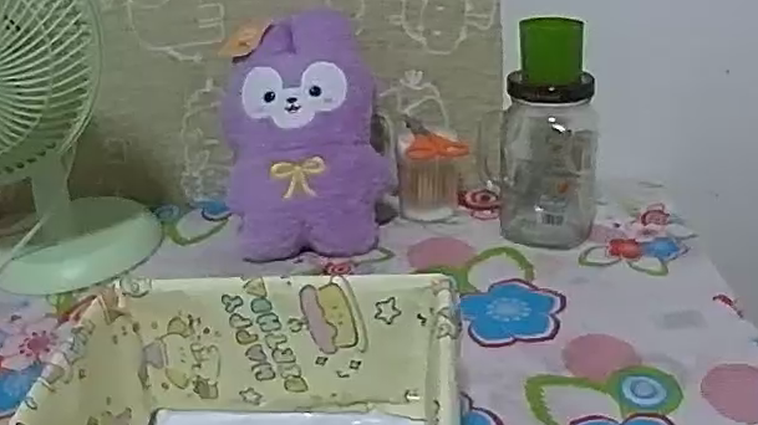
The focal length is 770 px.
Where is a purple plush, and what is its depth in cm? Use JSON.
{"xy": [309, 178], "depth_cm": 61.5}
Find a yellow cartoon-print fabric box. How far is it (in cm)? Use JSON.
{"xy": [143, 346], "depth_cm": 42.2}
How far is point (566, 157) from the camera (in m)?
0.604
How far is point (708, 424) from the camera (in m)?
0.427
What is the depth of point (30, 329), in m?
0.549
